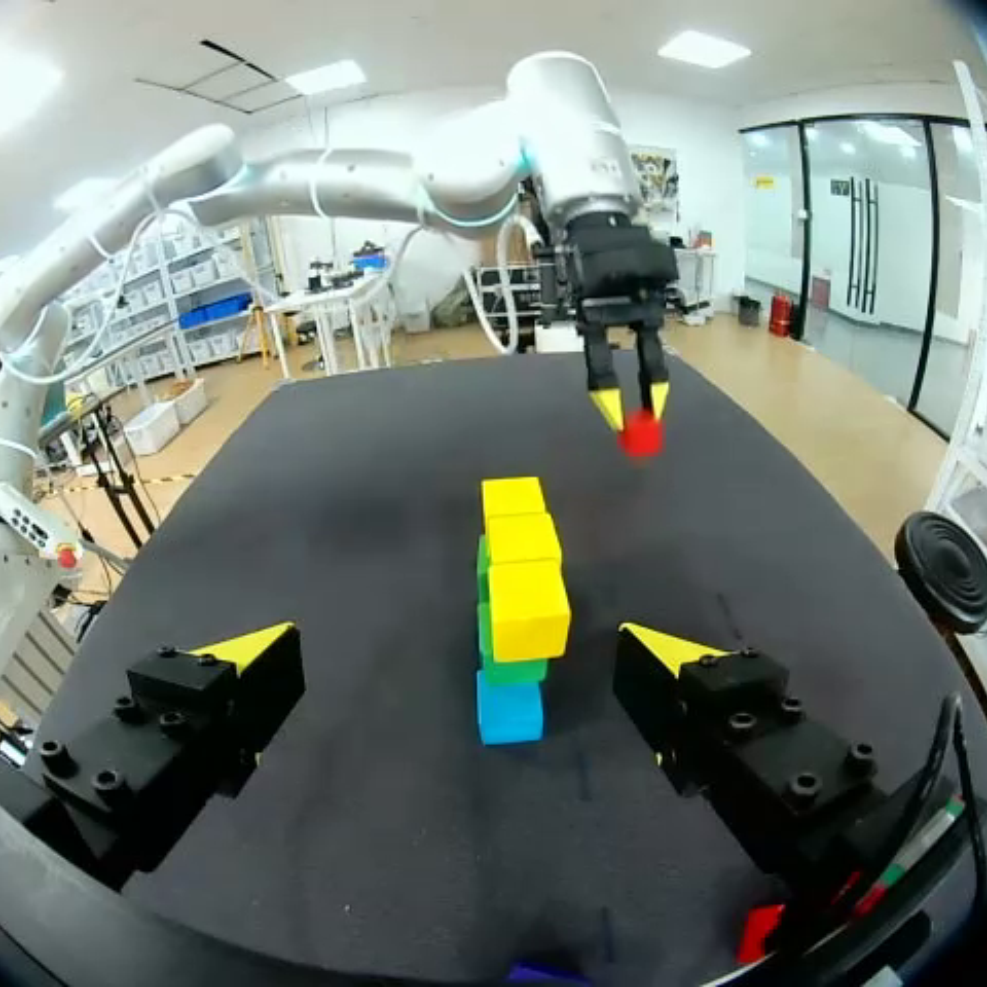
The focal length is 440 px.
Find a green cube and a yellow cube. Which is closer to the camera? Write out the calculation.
Green cube: pixel (498, 673), depth ≈ 18.6 cm
Yellow cube: pixel (527, 591), depth ≈ 16.6 cm
Depths: 16.6 < 18.6
Closer: yellow cube
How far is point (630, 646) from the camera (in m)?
0.09
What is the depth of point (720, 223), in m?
3.55
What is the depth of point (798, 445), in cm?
175.2
